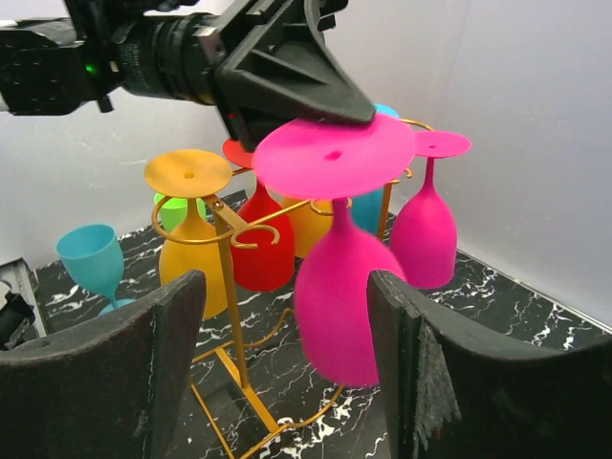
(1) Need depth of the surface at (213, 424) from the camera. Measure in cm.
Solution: 48.9 centimetres
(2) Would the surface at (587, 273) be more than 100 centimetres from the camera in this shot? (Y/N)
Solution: N
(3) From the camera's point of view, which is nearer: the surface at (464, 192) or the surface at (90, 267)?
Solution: The surface at (90, 267)
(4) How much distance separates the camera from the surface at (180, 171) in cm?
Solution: 33.3 centimetres
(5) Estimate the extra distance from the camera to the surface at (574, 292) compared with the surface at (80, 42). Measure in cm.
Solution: 40.5 centimetres
